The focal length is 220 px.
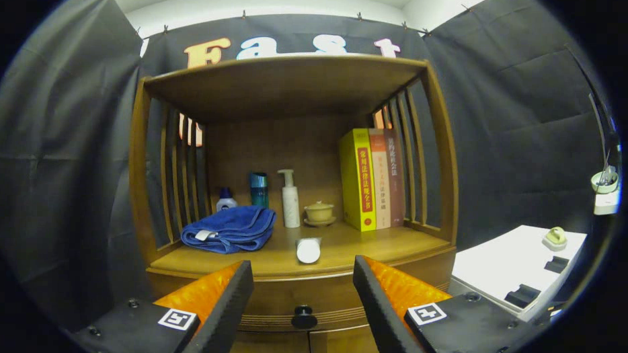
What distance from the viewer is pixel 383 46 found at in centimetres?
139.9

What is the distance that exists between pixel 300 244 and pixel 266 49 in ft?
4.33

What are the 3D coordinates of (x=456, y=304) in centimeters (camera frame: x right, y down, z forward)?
(6.4, 6.4, 6.5)

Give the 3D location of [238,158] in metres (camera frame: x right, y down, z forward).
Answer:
(-0.253, -0.070, 0.707)

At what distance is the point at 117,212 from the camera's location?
0.73m

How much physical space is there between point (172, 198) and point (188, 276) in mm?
257

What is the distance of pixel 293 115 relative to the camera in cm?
71.4

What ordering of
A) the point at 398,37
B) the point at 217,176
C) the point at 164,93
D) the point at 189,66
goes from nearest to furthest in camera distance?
the point at 164,93 → the point at 217,176 → the point at 189,66 → the point at 398,37

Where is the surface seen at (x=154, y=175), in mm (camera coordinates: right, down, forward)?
(-837, -9, 940)

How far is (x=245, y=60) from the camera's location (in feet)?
1.17

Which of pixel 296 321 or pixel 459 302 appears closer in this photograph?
pixel 459 302

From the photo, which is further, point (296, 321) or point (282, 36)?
point (282, 36)

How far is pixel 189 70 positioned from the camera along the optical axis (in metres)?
0.34

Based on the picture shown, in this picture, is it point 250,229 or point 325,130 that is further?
point 325,130

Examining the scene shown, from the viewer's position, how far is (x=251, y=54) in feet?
3.63

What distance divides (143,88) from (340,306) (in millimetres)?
630

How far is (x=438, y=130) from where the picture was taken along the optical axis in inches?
15.58

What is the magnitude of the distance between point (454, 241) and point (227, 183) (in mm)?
675

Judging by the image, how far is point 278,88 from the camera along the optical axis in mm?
491

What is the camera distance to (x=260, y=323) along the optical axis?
29.7cm

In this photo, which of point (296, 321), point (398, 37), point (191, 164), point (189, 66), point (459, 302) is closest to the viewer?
point (459, 302)

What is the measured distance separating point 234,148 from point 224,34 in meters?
1.13

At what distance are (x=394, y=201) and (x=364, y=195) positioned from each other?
0.09 metres
